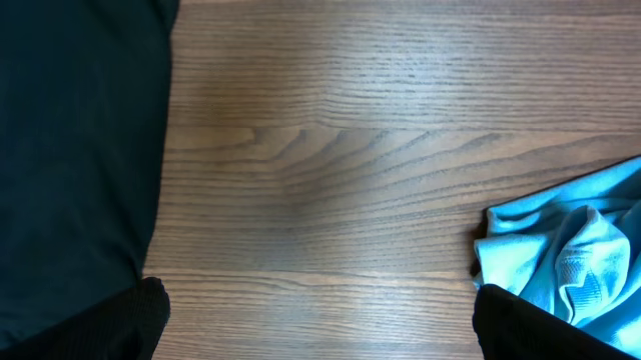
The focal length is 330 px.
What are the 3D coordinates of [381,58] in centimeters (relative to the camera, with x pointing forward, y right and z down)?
(23.5, 4.3, -8.9)

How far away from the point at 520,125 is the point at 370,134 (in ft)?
0.373

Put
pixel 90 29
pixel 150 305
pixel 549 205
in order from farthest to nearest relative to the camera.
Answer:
pixel 549 205, pixel 90 29, pixel 150 305

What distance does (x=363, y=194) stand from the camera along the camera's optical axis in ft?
0.858

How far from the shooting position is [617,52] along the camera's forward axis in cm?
22.9

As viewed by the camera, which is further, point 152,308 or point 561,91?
point 561,91

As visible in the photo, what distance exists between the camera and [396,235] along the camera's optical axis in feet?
0.884

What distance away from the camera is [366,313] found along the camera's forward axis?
289 mm

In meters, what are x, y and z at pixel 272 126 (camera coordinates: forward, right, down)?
(0.249, -0.037, -0.042)

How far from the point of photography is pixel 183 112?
0.815ft

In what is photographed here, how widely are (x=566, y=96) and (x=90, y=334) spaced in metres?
0.301

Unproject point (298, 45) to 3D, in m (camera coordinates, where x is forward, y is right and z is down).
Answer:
(0.234, -0.016, -0.098)

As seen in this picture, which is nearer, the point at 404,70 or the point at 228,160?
the point at 404,70

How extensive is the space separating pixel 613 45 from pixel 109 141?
0.372 metres

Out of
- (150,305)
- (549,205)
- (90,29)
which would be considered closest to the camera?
(150,305)

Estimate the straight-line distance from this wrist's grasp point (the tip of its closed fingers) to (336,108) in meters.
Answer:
0.174

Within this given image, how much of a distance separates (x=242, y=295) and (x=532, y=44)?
0.302 meters

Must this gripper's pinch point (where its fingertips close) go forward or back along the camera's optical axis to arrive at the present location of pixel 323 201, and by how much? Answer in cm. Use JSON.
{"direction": "forward", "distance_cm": 16.8}

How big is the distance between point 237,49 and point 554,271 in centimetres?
29.0

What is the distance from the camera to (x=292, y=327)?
0.968 ft

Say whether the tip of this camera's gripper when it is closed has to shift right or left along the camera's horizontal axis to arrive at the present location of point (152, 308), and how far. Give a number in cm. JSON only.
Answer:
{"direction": "left", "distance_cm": 4.5}

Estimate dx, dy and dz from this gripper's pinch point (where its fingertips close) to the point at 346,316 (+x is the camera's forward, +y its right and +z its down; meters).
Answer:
(0.196, 0.023, 0.088)

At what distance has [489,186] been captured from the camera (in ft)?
0.843

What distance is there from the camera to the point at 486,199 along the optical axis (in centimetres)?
26.0

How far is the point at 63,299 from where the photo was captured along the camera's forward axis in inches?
10.47

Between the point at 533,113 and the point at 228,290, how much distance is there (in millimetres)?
286
